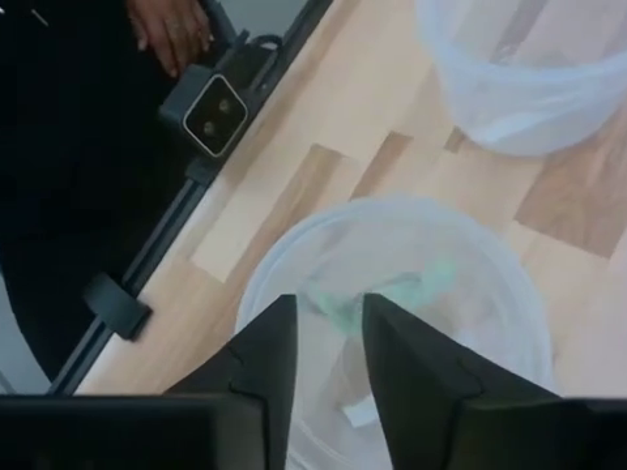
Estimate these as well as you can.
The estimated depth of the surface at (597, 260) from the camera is 8.4 inches.
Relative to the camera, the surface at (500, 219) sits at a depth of 9.2 inches.
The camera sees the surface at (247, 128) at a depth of 12.1 inches.
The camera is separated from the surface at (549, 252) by 8.7 inches.
